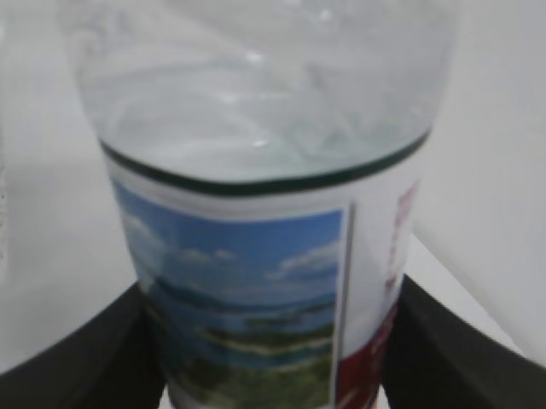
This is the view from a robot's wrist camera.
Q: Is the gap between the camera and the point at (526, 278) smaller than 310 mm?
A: No.
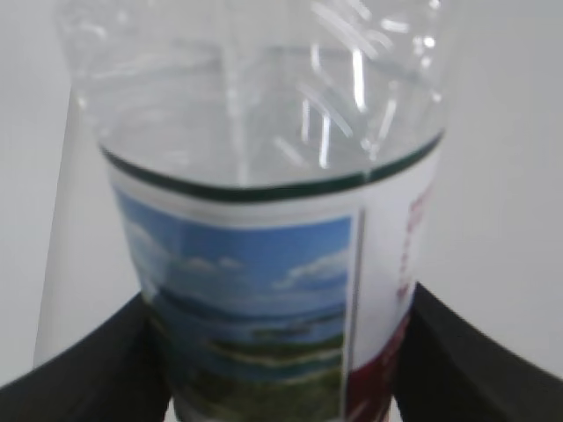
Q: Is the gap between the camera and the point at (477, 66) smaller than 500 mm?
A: Yes.
